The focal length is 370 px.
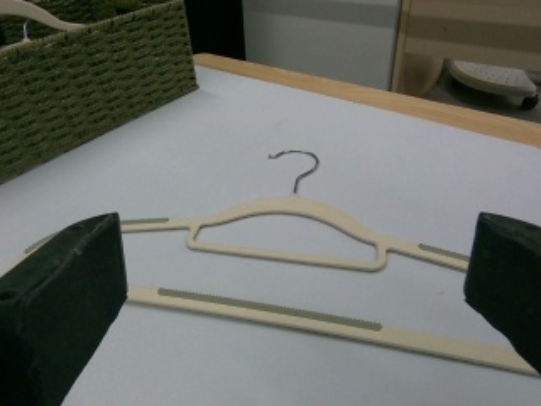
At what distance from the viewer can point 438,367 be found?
20.3 cm

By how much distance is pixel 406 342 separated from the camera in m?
0.212

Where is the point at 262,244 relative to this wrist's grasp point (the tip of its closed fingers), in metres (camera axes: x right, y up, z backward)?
(-0.012, -0.026, -0.173)

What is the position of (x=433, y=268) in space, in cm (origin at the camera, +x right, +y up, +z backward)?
(11.3, -4.5, -25.6)

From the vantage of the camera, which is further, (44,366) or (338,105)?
(338,105)

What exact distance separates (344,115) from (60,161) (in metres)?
0.331

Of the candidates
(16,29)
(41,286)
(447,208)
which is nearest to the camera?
(41,286)

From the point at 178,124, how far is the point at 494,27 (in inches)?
49.08

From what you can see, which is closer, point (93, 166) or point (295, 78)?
point (93, 166)

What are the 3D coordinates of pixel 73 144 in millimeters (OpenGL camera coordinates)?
(-230, 68, -422)

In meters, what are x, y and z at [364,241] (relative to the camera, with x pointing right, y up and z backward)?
(0.071, -0.029, -0.279)

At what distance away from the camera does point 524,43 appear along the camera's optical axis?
1.195 meters

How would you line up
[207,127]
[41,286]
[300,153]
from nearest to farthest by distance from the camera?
[41,286]
[300,153]
[207,127]

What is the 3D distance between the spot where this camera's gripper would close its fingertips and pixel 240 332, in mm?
139

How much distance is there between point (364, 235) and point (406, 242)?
0.100ft

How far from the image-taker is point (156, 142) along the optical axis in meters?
0.423

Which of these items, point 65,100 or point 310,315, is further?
point 65,100

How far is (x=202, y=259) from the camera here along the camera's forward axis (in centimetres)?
27.7

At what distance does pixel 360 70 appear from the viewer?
153.6 centimetres

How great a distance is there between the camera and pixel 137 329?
235mm

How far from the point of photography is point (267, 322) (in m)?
0.230

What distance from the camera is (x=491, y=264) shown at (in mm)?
84

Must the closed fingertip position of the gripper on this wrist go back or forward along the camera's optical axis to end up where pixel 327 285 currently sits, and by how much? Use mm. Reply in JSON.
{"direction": "forward", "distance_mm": 139}

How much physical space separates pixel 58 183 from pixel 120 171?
6.4 centimetres

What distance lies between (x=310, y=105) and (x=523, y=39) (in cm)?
112.5

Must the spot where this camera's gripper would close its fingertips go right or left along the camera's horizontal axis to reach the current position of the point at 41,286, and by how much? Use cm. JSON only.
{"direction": "left", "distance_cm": 4.4}
